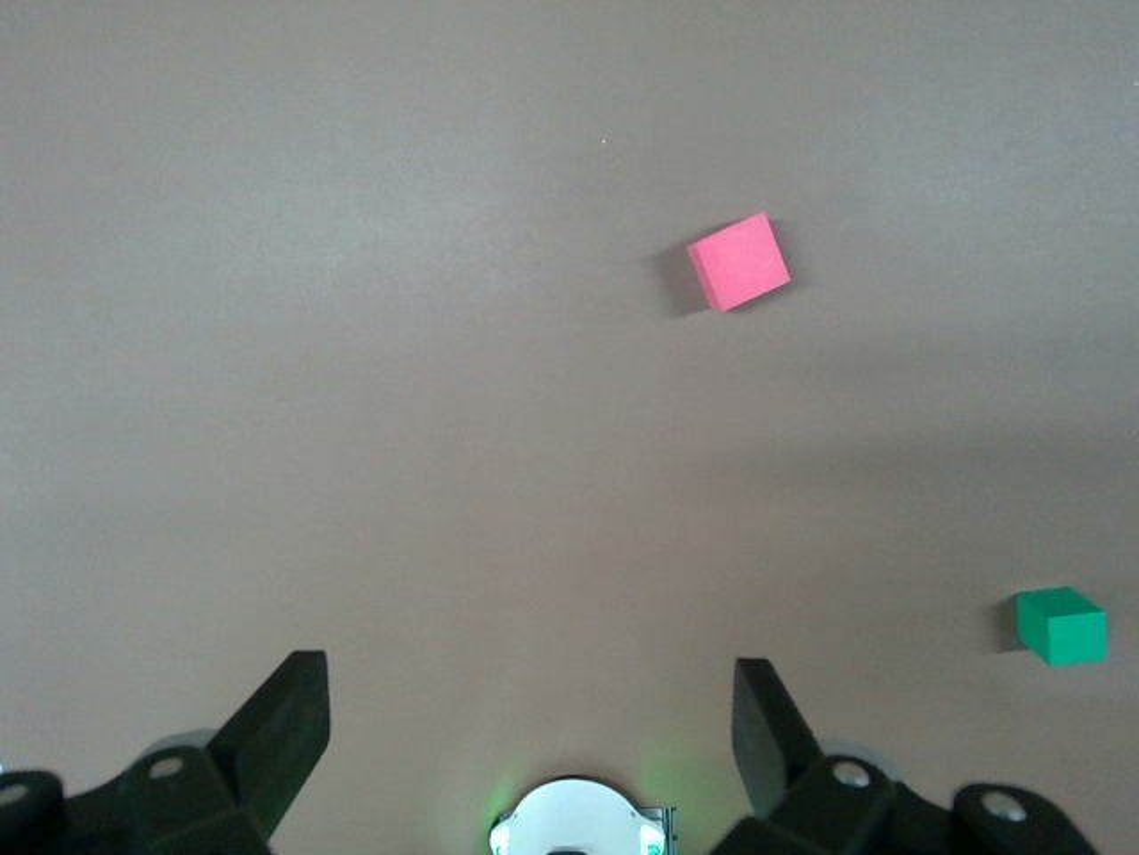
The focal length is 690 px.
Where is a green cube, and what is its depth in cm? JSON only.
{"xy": [1061, 627], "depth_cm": 61.7}
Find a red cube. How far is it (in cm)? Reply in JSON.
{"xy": [739, 260], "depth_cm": 55.2}
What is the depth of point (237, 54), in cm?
59.1
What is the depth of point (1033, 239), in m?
0.589
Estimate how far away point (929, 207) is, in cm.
58.8
